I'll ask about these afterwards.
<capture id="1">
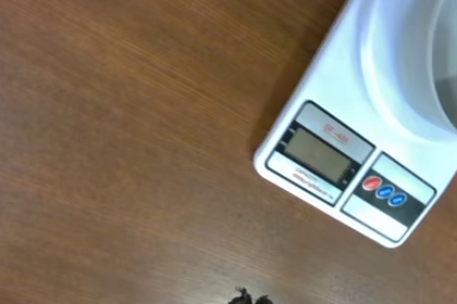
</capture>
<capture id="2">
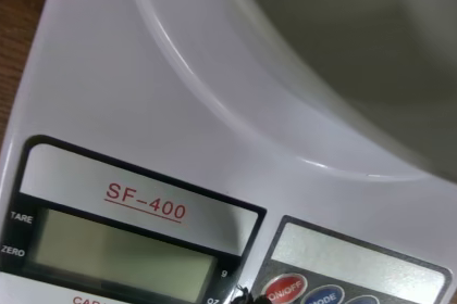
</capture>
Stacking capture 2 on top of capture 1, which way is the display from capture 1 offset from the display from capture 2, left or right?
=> right
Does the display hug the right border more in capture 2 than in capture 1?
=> no
